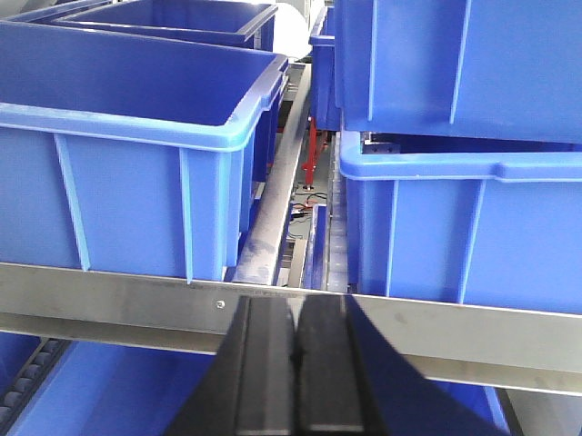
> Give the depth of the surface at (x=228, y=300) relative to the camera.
around 42 centimetres
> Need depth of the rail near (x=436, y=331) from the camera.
around 43 centimetres
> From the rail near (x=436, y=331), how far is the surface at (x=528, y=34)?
around 26 centimetres
